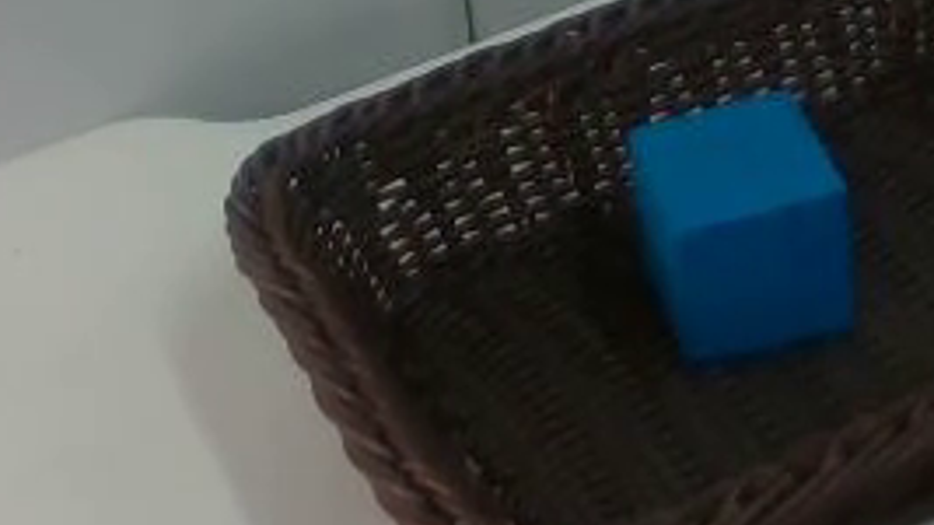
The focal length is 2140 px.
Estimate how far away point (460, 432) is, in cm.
59.1
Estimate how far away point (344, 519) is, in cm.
59.3
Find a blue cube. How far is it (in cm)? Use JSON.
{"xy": [743, 194], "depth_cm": 57.4}
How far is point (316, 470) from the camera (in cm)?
60.7
